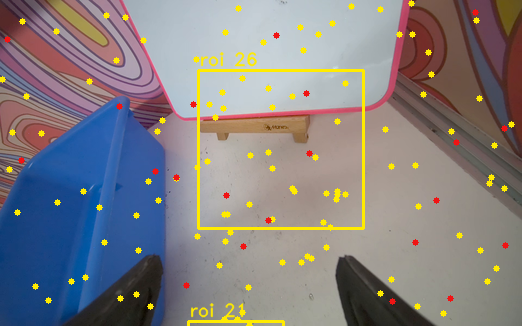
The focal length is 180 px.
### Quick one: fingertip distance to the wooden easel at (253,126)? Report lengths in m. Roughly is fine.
0.21

